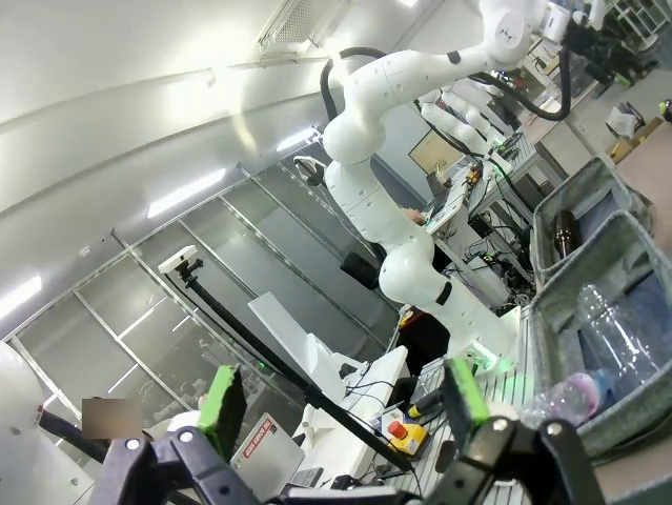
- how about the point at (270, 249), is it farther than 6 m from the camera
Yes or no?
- no
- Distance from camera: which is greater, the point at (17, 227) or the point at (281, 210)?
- the point at (281, 210)
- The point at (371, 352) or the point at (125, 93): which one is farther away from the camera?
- the point at (371, 352)
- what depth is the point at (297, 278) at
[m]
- approx. 3.86 m
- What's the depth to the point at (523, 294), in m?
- approx. 2.41 m
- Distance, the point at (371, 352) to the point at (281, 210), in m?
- approx. 1.89 m
